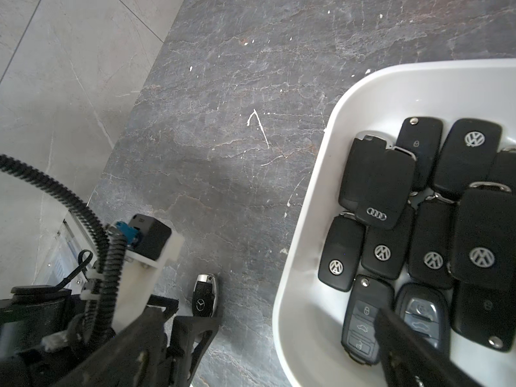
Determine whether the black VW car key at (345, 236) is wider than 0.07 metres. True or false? False
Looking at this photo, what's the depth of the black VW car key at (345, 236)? 209 millimetres
